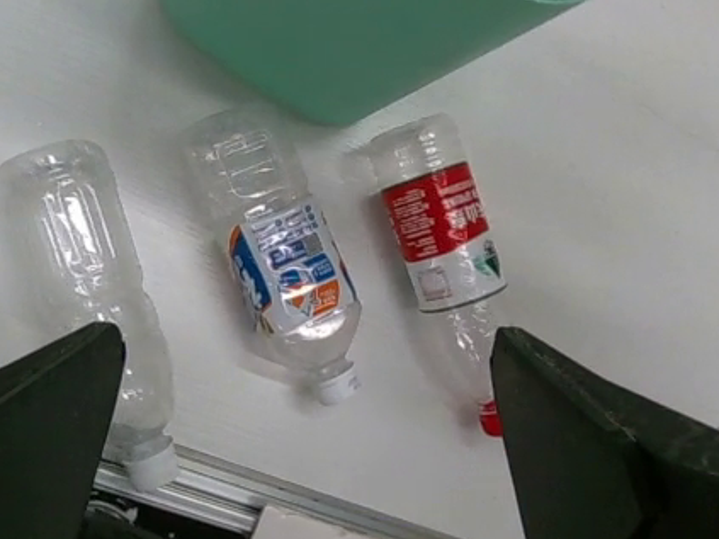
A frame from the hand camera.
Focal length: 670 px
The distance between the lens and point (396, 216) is 0.45 m.
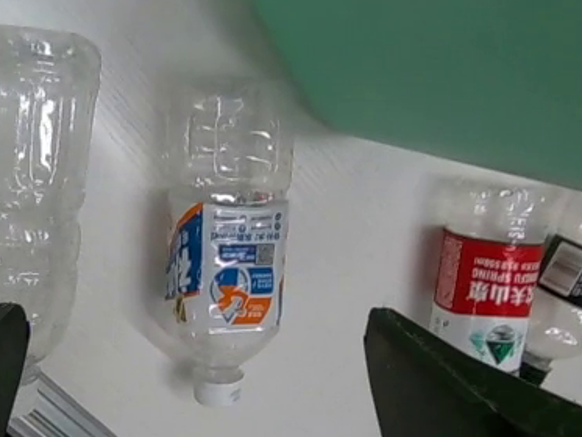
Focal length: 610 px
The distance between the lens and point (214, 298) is 0.34 m.
